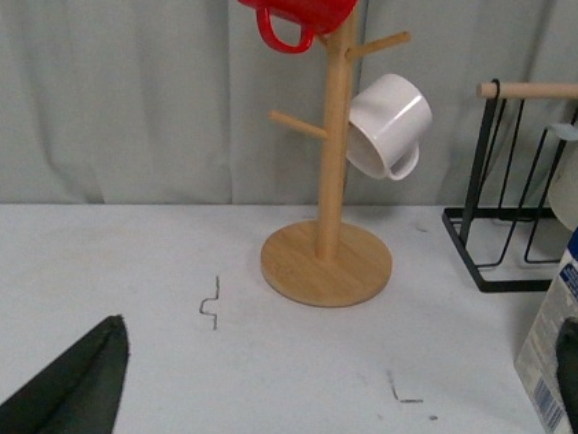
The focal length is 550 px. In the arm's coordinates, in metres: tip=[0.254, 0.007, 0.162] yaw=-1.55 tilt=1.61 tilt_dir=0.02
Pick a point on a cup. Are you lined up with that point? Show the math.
Cup: at (389, 114)
Going straight down, the gripper lands: below the picture
Offset right in the picture ≈ 0.086 m
Offset up in the picture ≈ 0.361 m
Picture right, in the arm's axes = (cos(yaw), sin(yaw)) = (cos(-1.55), sin(-1.55)) = (0.021, -1.000)
Picture up, in the arm's axes = (-sin(yaw), cos(yaw)) = (1.000, 0.021)
Move = offset right * picture right + offset up * picture up = 0.086 * (0.021, -1.000) + 0.361 * (1.000, 0.021) = (0.363, -0.078) m
Target = tip + move = (0.254, 0.007) + (0.363, -0.078) = (0.617, -0.071) m
Distance to move = sqrt(0.363^2 + (-0.078)^2) = 0.371 m
Lined up (within 0.02 m)? 0.371 >= 0.02, so no
